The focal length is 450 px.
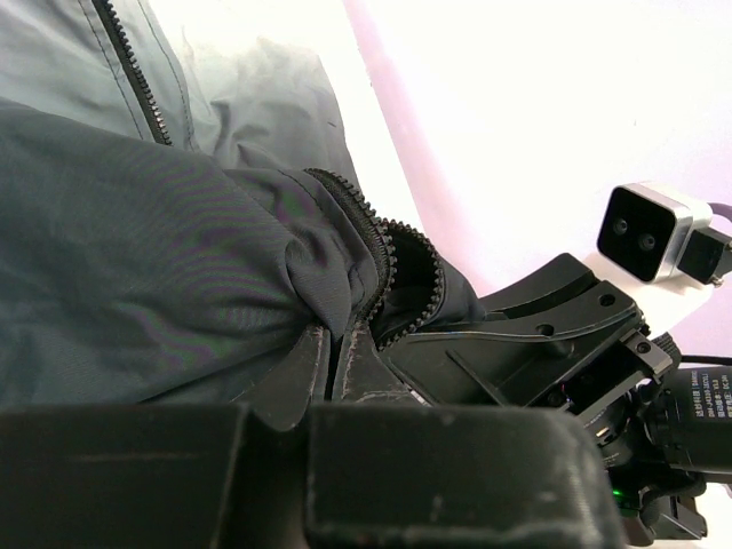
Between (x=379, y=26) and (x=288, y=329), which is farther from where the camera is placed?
(x=379, y=26)

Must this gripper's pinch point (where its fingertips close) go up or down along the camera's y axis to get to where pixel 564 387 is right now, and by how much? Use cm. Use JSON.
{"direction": "down", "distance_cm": 3.6}

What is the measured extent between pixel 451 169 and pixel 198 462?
2.218ft

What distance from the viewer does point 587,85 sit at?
0.544m

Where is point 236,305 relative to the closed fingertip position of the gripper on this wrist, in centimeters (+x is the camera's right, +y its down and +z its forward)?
(-3.2, -0.8, -1.2)

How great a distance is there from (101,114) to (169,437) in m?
0.281

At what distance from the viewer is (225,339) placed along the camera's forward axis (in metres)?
0.141

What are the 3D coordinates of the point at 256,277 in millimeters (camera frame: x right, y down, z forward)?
(-31, 0, 137)

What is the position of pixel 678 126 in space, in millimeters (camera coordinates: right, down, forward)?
(364, -172, 502)

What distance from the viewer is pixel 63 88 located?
0.808 feet

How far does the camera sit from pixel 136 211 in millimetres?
139

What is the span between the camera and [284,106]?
12.25 inches

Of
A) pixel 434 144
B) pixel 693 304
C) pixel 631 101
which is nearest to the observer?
pixel 693 304

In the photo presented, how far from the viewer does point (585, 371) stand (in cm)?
21.8

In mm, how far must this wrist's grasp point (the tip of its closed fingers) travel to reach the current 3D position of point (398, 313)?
44

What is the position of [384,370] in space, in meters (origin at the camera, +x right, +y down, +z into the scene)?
(0.006, 0.020, 0.098)

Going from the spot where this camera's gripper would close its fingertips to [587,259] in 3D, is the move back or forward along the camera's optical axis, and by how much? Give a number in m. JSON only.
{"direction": "forward", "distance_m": 0.102}

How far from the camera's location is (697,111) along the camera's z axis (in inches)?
19.27

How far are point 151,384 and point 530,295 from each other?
0.177 metres

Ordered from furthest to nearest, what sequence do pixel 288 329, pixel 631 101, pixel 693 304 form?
1. pixel 631 101
2. pixel 693 304
3. pixel 288 329

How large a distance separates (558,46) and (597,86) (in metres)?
0.070

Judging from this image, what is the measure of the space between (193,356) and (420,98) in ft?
2.043

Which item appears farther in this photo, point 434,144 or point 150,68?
point 434,144

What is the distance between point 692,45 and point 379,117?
373 millimetres

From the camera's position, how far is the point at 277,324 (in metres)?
0.140

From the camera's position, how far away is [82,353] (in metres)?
0.149

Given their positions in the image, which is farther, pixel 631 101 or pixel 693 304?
pixel 631 101
